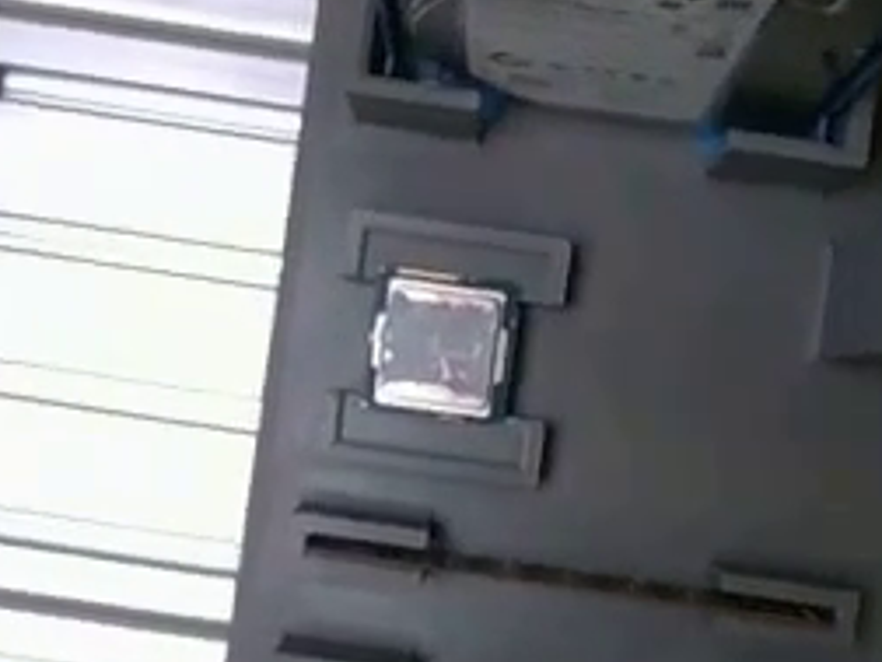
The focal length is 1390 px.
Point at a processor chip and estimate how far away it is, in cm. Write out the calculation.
Position in the image: (442, 327)
Opposite edges: (437, 414), (445, 277)
Apparent size = √((445 − 437)² + (414 − 277)²) = 137 px
Physical size ≈ 3.5 cm
Depth = focal length × physical size / apparent size = 1390 × 3.5 / 137 = 35.5 cm
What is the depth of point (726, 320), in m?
0.364
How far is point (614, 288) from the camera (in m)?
0.363
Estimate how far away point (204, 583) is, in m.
0.376
